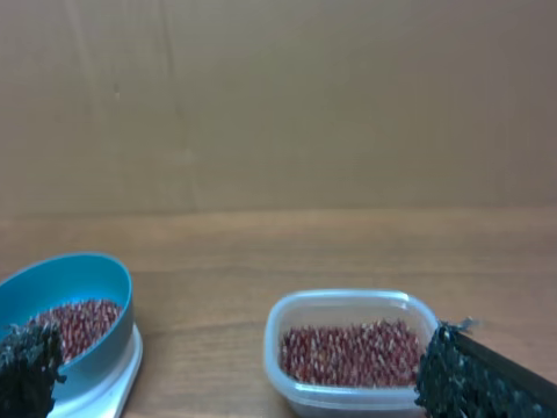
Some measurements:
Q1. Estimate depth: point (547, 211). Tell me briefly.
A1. It's roughly 62.6 cm from the lens.

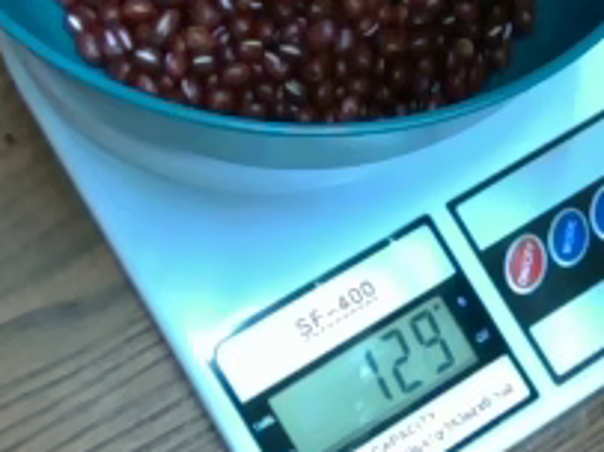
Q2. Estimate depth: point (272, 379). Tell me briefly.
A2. It's roughly 24.1 cm from the lens.

